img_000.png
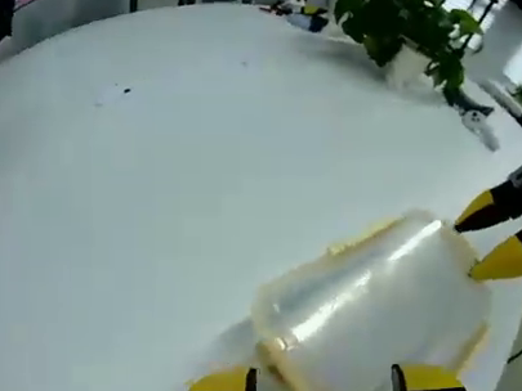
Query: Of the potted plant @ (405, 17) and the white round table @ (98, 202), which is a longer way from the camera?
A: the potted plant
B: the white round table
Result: A
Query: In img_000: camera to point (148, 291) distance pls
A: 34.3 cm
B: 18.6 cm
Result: B
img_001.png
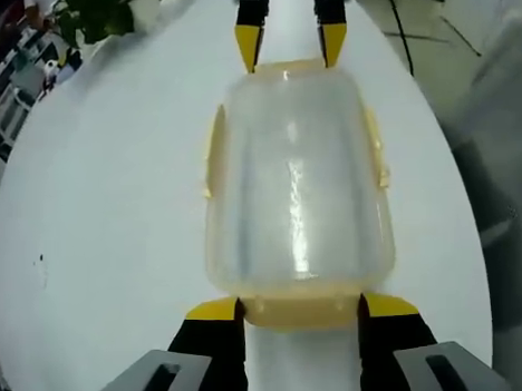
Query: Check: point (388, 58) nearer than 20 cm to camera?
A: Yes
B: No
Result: B
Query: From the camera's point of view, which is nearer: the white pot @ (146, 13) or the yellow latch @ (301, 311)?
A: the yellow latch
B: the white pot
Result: A
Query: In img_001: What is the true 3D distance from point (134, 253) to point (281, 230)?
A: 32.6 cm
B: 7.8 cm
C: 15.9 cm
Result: C
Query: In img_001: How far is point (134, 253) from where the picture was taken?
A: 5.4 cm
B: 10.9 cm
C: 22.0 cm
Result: C
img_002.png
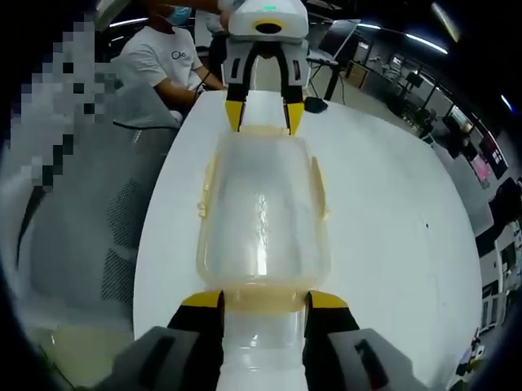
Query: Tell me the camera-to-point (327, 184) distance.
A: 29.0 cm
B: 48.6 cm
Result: A
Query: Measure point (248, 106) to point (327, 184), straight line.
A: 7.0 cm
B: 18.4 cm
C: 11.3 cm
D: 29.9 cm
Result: D
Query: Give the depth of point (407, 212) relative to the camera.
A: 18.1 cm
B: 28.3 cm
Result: B
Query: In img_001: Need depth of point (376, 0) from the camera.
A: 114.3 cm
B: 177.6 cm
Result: B
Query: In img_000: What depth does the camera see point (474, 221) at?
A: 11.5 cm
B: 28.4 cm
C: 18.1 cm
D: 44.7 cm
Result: C
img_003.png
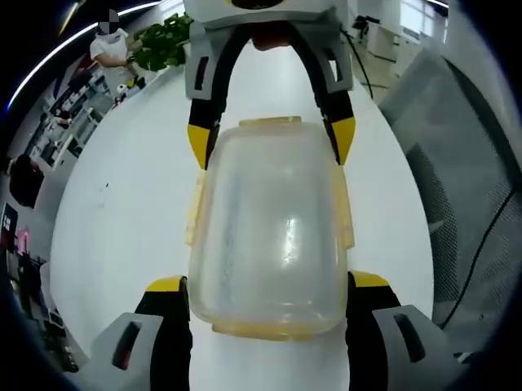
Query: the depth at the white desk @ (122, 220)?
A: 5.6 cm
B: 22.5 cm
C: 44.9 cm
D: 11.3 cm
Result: B
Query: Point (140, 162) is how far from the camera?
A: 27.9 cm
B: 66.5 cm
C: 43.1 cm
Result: A
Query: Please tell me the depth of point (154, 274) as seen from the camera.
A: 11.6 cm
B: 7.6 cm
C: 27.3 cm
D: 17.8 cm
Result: D
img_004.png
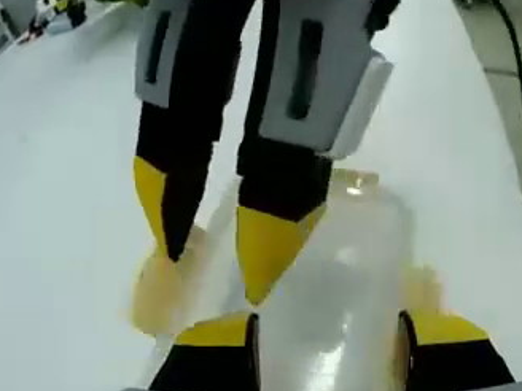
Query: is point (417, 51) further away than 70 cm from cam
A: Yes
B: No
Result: B
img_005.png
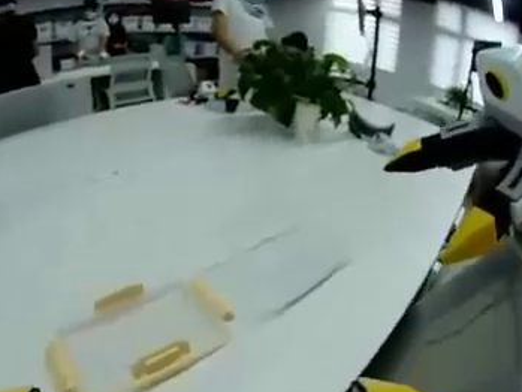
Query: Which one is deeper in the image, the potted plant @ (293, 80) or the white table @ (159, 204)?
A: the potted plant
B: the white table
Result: A
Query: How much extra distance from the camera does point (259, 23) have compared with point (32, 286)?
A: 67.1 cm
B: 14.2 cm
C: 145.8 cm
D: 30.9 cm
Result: C
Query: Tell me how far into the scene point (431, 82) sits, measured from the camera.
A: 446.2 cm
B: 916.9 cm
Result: A
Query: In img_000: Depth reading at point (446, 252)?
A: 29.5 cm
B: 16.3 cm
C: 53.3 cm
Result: B
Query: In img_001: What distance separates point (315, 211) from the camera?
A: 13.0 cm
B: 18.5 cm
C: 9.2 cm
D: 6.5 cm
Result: B
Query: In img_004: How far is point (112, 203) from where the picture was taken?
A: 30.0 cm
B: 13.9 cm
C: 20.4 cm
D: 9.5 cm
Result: A
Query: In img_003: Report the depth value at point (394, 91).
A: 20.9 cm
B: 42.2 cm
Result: A
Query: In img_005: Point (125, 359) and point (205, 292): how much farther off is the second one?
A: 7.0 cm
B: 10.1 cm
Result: B
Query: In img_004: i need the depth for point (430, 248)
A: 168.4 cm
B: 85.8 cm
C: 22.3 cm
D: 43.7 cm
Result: C
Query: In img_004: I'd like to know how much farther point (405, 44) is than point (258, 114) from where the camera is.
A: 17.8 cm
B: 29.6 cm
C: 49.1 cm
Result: B
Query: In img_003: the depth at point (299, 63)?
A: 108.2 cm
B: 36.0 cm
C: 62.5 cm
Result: B
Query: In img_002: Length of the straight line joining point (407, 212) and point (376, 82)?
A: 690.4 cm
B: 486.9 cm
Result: B
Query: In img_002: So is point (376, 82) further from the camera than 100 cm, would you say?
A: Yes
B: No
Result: A
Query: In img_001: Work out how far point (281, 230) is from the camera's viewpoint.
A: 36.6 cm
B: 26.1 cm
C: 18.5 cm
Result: C
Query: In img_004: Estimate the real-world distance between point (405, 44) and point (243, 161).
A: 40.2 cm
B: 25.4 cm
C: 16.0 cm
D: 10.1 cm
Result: A
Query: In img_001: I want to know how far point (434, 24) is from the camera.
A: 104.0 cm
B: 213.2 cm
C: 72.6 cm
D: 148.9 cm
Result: D
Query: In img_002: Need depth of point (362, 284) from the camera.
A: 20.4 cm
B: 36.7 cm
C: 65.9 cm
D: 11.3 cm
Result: A
